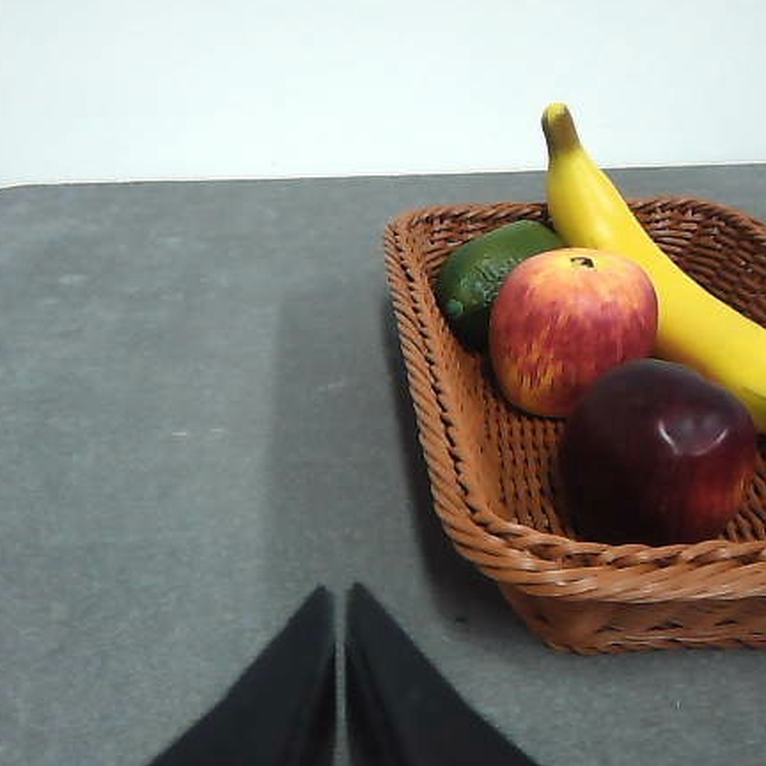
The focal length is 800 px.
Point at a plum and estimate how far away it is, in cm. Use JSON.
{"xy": [658, 453], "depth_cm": 25.7}
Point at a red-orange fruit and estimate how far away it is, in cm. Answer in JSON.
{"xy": [571, 327], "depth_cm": 32.0}
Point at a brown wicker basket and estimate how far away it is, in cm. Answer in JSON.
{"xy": [610, 570], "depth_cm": 21.0}
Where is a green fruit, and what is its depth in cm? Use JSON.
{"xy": [493, 270], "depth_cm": 38.4}
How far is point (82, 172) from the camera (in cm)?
69.4
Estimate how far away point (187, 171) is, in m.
0.699
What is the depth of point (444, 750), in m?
0.078
